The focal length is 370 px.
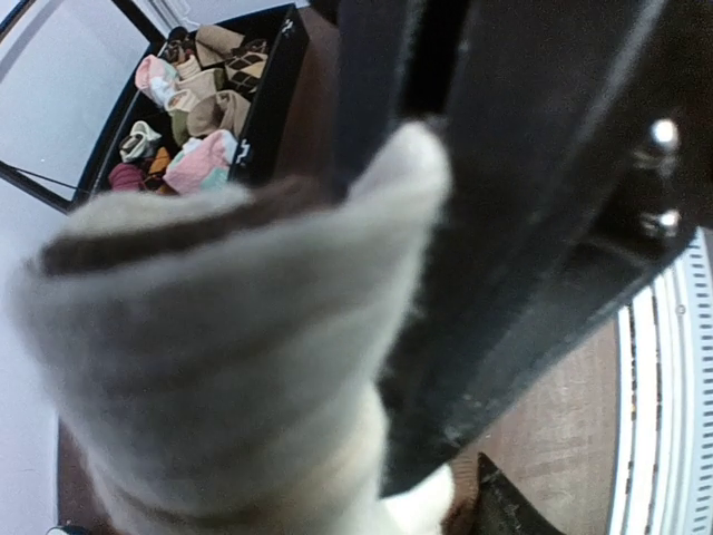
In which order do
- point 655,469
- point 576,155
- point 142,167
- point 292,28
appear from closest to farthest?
1. point 576,155
2. point 655,469
3. point 142,167
4. point 292,28

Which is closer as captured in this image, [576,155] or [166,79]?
[576,155]

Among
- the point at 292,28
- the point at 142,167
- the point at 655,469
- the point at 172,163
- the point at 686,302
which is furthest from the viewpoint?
the point at 292,28

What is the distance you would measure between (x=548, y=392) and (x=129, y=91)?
2.201 ft

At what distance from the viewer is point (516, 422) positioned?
300 mm

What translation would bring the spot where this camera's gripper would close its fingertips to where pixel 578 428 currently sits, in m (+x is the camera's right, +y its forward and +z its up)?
(0.191, 0.191, -0.082)

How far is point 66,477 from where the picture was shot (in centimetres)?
37.5

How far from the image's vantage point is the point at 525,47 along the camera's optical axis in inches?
1.09

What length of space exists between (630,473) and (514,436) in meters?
0.127

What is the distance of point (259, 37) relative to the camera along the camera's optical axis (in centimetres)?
49.0

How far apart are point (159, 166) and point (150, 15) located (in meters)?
0.489

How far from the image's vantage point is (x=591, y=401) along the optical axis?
0.289m

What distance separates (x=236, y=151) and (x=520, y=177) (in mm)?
385

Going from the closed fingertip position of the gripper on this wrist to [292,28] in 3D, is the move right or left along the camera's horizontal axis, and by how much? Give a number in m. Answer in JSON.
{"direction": "left", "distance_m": 0.105}

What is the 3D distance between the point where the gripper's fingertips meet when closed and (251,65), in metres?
0.494

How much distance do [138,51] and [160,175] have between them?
1.015 feet

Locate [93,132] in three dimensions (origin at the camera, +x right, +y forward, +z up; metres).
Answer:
(-0.391, 0.412, 0.210)

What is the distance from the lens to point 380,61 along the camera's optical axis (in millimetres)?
43

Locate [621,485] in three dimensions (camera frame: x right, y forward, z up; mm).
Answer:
(235, 256, -191)

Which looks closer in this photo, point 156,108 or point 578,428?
point 578,428

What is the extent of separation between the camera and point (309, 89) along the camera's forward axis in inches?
18.57

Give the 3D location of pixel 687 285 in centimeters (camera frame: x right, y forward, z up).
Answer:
(33.1, 28.9, -0.7)

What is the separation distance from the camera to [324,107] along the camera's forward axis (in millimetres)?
454

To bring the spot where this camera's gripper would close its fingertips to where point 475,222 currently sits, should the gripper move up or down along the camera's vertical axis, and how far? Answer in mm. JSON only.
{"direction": "up", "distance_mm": 58}

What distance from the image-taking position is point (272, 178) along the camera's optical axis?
43.4 centimetres

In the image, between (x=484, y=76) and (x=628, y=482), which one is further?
(x=628, y=482)
